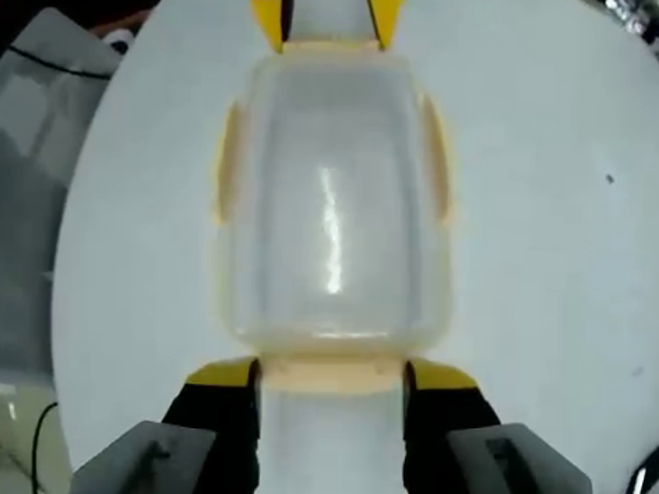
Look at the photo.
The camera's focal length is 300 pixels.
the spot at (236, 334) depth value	0.19 meters
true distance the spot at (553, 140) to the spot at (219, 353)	0.34 meters
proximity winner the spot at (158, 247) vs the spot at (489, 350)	The spot at (489, 350)
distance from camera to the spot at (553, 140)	0.21 meters
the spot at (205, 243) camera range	0.21 meters
